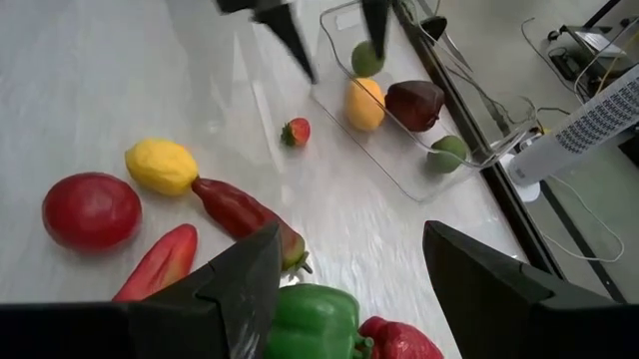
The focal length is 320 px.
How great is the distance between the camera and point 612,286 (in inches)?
61.20

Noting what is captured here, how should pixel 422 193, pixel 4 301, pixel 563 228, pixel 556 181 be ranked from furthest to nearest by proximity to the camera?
pixel 556 181 → pixel 563 228 → pixel 422 193 → pixel 4 301

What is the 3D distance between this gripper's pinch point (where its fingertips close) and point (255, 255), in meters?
0.041

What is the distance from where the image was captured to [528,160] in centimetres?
161.1

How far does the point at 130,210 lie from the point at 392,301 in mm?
261

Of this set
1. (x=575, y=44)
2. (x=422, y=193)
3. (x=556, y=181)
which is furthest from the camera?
(x=575, y=44)

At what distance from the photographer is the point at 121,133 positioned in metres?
0.350

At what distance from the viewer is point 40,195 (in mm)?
297

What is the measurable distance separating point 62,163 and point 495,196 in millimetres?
515

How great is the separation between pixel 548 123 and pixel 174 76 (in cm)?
243.7

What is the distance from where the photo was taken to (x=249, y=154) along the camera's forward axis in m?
0.379

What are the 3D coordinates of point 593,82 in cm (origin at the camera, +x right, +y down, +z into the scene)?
(209.4, -76.7, 248.3)

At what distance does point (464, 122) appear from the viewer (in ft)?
1.633

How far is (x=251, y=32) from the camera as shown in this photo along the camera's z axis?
0.490 metres

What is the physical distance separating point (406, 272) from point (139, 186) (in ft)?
0.964

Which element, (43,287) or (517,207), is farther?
(517,207)

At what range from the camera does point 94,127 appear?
34.6cm

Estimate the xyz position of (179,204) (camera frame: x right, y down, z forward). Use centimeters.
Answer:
(-14.4, 2.4, 32.5)

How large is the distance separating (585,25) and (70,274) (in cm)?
389.8

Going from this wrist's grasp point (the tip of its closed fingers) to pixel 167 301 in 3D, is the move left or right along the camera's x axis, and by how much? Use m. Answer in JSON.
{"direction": "left", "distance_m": 0.039}

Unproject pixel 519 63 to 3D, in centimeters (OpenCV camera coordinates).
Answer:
(150.6, -90.3, 245.8)

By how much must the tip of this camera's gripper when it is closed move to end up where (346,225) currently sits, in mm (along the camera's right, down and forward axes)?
(17, 31, 255)

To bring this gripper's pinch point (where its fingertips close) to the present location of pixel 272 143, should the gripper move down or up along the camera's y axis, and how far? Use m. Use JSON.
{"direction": "up", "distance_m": 0.065}

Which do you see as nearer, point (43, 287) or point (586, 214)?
point (43, 287)

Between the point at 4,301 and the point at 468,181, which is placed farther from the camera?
the point at 468,181

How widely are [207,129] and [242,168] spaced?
66 mm

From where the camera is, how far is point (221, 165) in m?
0.363
